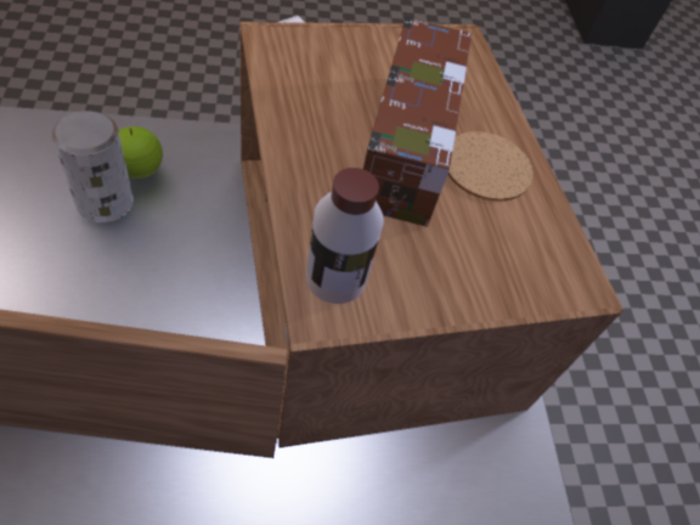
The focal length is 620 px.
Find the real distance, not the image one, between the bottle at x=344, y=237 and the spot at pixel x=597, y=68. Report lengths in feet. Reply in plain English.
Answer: My estimate is 8.4 feet.
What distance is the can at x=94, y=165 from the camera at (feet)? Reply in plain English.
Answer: 2.2 feet.
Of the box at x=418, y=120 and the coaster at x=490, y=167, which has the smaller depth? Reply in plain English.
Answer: The nearer one is the box.
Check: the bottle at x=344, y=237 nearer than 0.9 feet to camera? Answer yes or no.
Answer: No
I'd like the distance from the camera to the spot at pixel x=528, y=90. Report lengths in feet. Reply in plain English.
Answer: The spot at pixel x=528, y=90 sits about 8.0 feet away.
